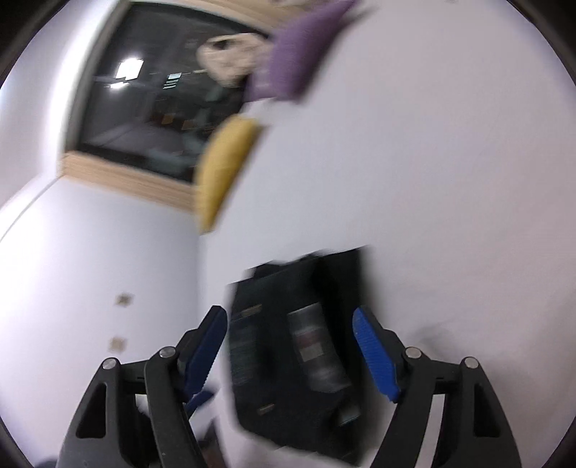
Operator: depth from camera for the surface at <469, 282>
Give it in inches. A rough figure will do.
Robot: ~5 inches
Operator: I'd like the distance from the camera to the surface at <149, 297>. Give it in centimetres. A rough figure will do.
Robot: ~120 centimetres
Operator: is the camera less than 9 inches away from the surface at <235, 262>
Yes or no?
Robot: No
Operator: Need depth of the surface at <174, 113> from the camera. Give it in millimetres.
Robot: ~2359 millimetres
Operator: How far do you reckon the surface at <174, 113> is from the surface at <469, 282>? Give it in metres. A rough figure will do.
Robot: ~3.43 metres
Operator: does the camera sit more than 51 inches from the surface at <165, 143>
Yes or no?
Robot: Yes
